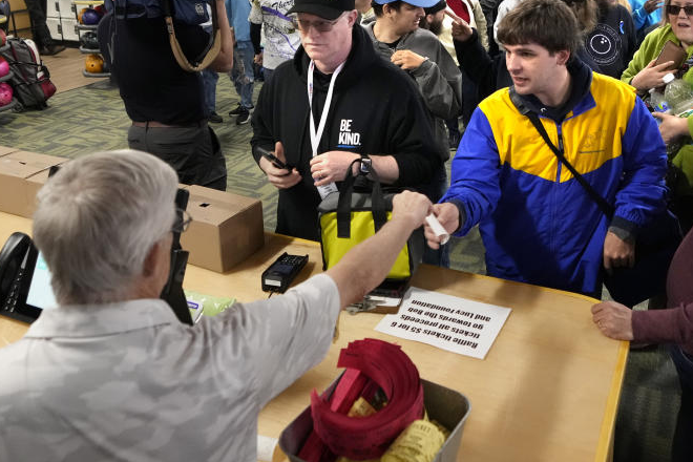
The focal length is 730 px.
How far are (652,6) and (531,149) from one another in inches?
119

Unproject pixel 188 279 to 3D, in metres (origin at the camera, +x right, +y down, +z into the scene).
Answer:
(-0.48, 0.15, 2.25)

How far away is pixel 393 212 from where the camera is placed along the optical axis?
1871mm

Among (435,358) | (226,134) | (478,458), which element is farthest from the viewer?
(226,134)

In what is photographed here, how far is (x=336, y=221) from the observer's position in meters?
1.99

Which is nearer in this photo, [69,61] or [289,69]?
[289,69]

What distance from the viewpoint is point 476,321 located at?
6.35 feet

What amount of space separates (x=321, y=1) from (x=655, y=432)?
6.34ft

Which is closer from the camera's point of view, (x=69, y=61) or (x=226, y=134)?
(x=226, y=134)

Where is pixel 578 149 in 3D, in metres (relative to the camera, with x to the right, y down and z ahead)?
(0.69, -0.24, 2.12)

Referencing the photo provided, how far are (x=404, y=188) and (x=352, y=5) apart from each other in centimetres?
61

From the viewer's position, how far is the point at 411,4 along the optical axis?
129 inches

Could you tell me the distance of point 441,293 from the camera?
6.84 ft

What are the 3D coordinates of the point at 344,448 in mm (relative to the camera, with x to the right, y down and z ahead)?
(-2, 378, 1266)

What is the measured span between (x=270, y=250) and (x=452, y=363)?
0.86m

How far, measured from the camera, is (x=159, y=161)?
1123mm

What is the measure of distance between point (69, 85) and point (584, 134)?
26.5 feet

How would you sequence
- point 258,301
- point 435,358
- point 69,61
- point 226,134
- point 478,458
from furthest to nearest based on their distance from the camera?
point 69,61, point 226,134, point 435,358, point 478,458, point 258,301

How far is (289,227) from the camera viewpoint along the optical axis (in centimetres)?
265

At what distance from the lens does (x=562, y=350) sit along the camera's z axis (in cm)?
180

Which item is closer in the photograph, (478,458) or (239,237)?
(478,458)

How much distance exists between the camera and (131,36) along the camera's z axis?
10.1 feet

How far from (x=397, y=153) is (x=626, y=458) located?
134cm
